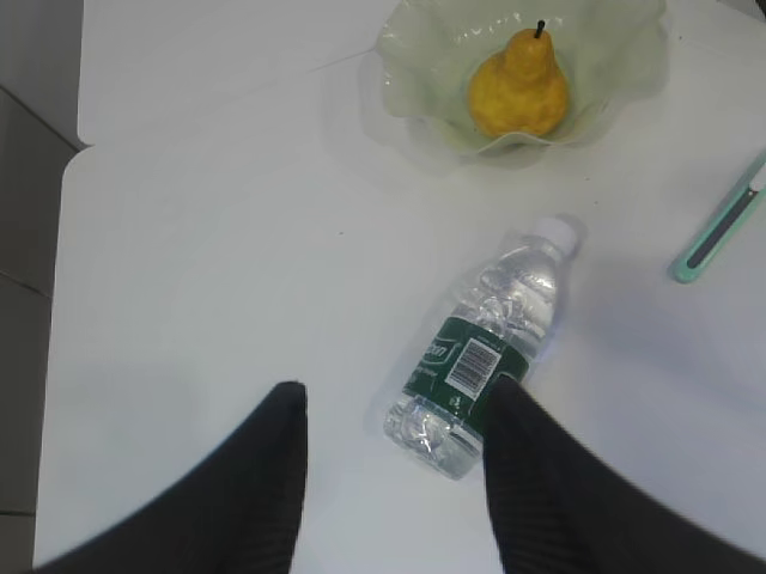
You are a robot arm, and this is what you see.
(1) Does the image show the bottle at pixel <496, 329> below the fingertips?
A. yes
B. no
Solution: B
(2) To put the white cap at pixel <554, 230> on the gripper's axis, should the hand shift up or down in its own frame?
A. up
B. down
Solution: B
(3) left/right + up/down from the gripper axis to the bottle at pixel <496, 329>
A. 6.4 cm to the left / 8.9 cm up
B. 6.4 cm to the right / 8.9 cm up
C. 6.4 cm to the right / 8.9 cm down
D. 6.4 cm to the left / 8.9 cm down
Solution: C
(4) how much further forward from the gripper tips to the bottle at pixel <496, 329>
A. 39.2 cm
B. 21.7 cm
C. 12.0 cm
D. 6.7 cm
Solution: B
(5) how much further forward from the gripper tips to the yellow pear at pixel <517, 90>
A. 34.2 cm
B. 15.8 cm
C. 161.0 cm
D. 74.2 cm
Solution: A
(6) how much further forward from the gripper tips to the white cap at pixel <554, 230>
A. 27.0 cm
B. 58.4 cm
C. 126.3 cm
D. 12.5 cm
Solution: A
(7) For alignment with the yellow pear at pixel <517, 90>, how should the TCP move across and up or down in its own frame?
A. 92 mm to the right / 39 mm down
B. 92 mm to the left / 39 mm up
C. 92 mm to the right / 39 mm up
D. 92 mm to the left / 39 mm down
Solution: C
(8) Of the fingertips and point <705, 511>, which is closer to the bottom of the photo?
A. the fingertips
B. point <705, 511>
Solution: B
